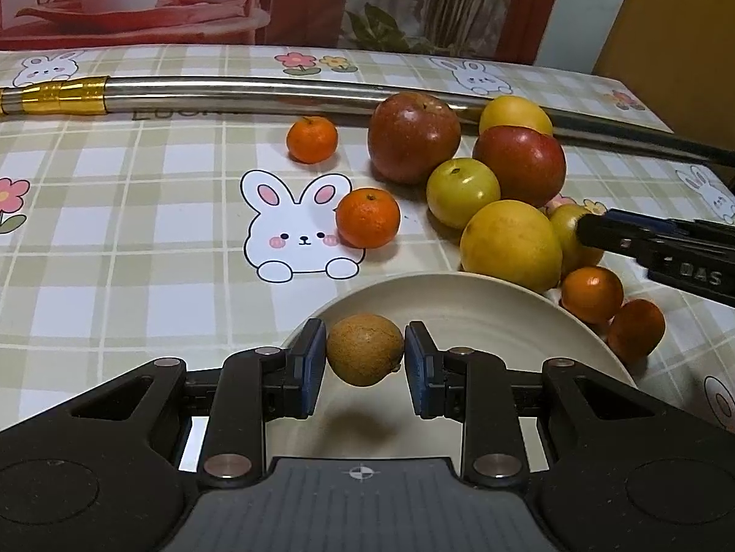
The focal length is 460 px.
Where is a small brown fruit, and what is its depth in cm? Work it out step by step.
Location: (365, 349)
Opposite edges: (365, 313), (365, 387)
Apparent size = 387 - 313 = 74 px
Real size ≈ 2.4 cm
Distance = focal length * real size / apparent size = 460 * 2.4 / 74 = 14.9 cm
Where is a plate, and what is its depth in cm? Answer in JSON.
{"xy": [469, 299], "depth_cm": 23.4}
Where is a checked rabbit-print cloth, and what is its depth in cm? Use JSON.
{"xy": [34, 201], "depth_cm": 24.4}
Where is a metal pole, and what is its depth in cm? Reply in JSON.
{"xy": [248, 100], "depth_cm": 33.9}
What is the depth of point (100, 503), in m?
0.046
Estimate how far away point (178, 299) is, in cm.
22.3
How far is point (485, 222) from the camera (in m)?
0.243
